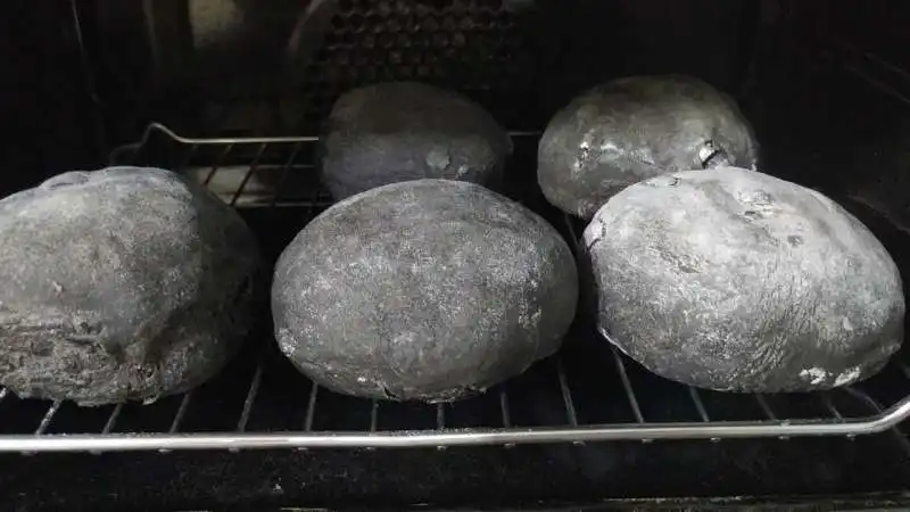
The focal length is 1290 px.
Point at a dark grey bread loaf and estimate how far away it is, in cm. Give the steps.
Pixel: (744, 282)
Endpoints: (585, 241), (901, 321)
Apparent size = sqrt((901 - 585)^2 + (321 - 241)^2) = 326 px
Physical size ≈ 14.5 cm
Depth = focal length * physical size / apparent size = 1290 * 14.5 / 326 = 57.4 cm
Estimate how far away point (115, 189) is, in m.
0.604
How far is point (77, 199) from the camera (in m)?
0.592
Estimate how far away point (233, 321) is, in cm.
60.0
